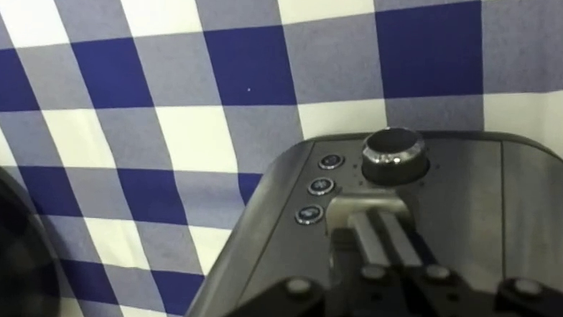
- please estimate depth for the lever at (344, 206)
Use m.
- 0.175 m
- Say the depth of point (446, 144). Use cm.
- 22.4 cm
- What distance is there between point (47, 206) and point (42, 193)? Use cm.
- 1.2 cm
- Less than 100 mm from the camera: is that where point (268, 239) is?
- No
